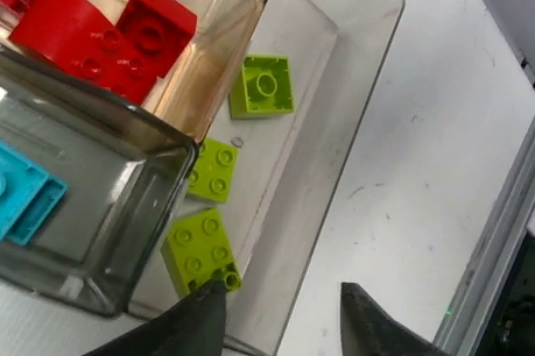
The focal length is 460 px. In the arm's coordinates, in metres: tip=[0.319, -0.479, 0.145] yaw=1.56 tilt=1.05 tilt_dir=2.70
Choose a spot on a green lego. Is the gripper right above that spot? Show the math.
Green lego: at (261, 93)
Spot straight below the gripper: (157, 274)
Offset right in the image ≈ 0.048 m
Offset up in the image ≈ 0.101 m
Image right, in the arm's axes = (cos(yaw), sin(yaw)) = (cos(1.56), sin(1.56)) = (0.011, 1.000)
Image up, in the arm's axes = (-sin(yaw), cos(yaw)) = (-1.000, 0.011)
Move = offset right × image right + offset up × image up = 0.048 × (0.011, 1.000) + 0.101 × (-1.000, 0.011) = (-0.100, 0.049) m
Goal = tip + move = (0.319, -0.479) + (-0.100, 0.049) = (0.219, -0.430) m
Length of the move = √((-0.100)² + 0.049²) = 0.111 m
Lined up (within 0.02 m)? 0.111 ≥ 0.02, so no
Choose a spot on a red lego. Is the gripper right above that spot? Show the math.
Red lego: at (155, 21)
Spot straight below the gripper: (157, 274)
Offset right in the image ≈ -0.014 m
Offset up in the image ≈ 0.120 m
Image right, in the arm's axes = (cos(yaw), sin(yaw)) = (cos(1.56), sin(1.56)) = (0.011, 1.000)
Image up, in the arm's axes = (-sin(yaw), cos(yaw)) = (-1.000, 0.011)
Move = offset right × image right + offset up × image up = -0.014 × (0.011, 1.000) + 0.120 × (-1.000, 0.011) = (-0.120, -0.013) m
Goal = tip + move = (0.319, -0.479) + (-0.120, -0.013) = (0.199, -0.492) m
Length of the move = √((-0.120)² + (-0.013)²) = 0.121 m
Lined up (within 0.02 m)? 0.121 ≥ 0.02, so no
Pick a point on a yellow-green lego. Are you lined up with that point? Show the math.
Yellow-green lego: at (196, 250)
Spot straight below the gripper: (157, 274)
Offset right in the image ≈ 0.014 m
Offset up in the image ≈ 0.013 m
Image right, in the arm's axes = (cos(yaw), sin(yaw)) = (cos(1.56), sin(1.56)) = (0.011, 1.000)
Image up, in the arm's axes = (-sin(yaw), cos(yaw)) = (-1.000, 0.011)
Move = offset right × image right + offset up × image up = 0.014 × (0.011, 1.000) + 0.013 × (-1.000, 0.011) = (-0.013, 0.014) m
Goal = tip + move = (0.319, -0.479) + (-0.013, 0.014) = (0.306, -0.465) m
Length of the move = √((-0.013)² + 0.014²) = 0.019 m
Lined up (within 0.02 m)? 0.019 < 0.02, so yes
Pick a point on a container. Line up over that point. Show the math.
Container: at (82, 134)
Spot straight below the gripper: (157, 274)
Offset right in the image ≈ -0.040 m
Offset up in the image ≈ 0.071 m
Image right, in the arm's axes = (cos(yaw), sin(yaw)) = (cos(1.56), sin(1.56)) = (0.011, 1.000)
Image up, in the arm's axes = (-sin(yaw), cos(yaw)) = (-1.000, 0.011)
Move = offset right × image right + offset up × image up = -0.040 × (0.011, 1.000) + 0.071 × (-1.000, 0.011) = (-0.071, -0.039) m
Goal = tip + move = (0.319, -0.479) + (-0.071, -0.039) = (0.248, -0.518) m
Length of the move = √((-0.071)² + (-0.039)²) = 0.081 m
Lined up before the move (within 0.02 m)? 0.081 ≥ 0.02, so no
